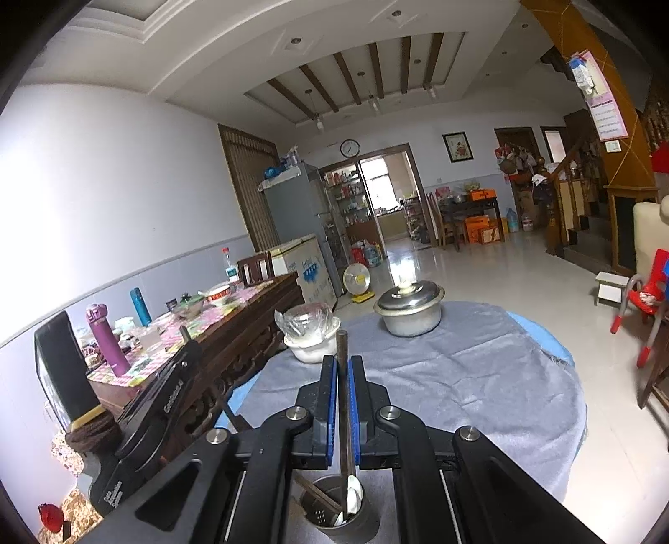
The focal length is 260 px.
Hey, which is nearer the camera, the grey-clothed table seen at 481,377 or the metal holder seen at 335,513? Answer: The metal holder.
If you measured straight from the grey-clothed table seen at 481,377 to the metal holder seen at 335,513 with a ruler, what would you get, in cm? Answer: 40 centimetres.
Depth order question: does the white spoon seen at 353,496 come after the spot at 551,213 going away from the camera? True or false? Answer: False.
Could you estimate how far the spot at 555,325 is from the camera, in cm? Answer: 131 centimetres.
What's the distance to the spot at 519,109 from the camera position, in cm? Answer: 321 centimetres.
